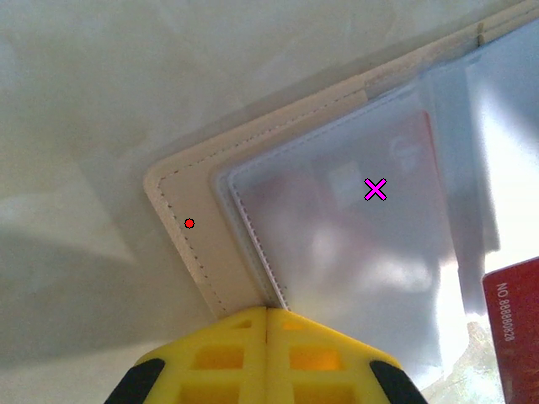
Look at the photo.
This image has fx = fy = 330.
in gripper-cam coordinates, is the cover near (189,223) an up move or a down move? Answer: The gripper should go up.
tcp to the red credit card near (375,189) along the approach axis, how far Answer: It's 1.6 cm.
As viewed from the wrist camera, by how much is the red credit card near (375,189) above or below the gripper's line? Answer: 3.5 cm up relative to the gripper axis.
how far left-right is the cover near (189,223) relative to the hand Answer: For the cover near (189,223): 1.9 cm to the left.
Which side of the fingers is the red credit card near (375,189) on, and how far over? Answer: 3.0 cm to the right to line up with the red credit card near (375,189).
